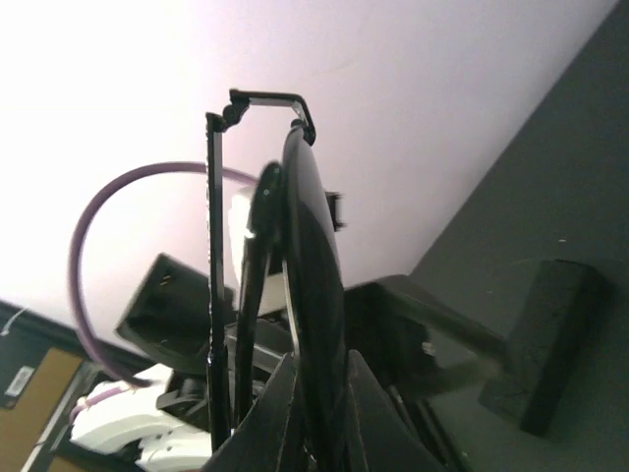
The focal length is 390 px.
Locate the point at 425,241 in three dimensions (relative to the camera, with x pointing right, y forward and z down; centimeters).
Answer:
(20.9, 70.2, 0.8)

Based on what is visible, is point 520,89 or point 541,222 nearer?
point 541,222

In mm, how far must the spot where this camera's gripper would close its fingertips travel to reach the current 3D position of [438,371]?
107

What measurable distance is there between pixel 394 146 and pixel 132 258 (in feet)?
1.575

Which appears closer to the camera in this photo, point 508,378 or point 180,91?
point 508,378

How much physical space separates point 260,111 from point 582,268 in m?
0.458

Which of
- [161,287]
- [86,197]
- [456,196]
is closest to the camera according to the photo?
[161,287]

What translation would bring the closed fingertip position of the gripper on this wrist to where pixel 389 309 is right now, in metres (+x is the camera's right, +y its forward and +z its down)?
(0.039, 0.106, 0.004)

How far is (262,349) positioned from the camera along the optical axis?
6.08 inches

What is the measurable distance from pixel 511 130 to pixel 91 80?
66.0cm

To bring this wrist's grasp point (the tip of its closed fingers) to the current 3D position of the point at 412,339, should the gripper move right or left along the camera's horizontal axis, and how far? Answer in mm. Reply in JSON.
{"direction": "right", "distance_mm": 49}

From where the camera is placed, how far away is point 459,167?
65.8 centimetres

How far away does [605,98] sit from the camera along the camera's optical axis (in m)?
0.462

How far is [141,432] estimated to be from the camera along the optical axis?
396mm

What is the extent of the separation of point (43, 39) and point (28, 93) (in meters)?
0.077

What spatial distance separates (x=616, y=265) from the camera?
35.9 cm

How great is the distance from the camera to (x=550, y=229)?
0.441 metres

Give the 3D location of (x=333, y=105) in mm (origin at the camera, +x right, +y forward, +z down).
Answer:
(36, 595, -204)

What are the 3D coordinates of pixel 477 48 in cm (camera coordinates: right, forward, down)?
(25.8, 59.1, -29.2)

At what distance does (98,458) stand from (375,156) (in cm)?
55.5

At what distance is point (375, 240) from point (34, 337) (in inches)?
24.52

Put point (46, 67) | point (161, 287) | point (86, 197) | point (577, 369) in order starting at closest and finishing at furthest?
1. point (161, 287)
2. point (577, 369)
3. point (46, 67)
4. point (86, 197)

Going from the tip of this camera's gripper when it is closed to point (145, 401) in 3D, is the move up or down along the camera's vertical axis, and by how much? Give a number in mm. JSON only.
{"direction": "down", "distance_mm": 119}

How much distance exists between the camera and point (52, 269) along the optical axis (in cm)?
63.4

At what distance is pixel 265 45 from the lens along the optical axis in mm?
552

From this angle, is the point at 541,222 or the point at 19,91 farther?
the point at 19,91

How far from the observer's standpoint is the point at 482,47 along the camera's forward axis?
591mm
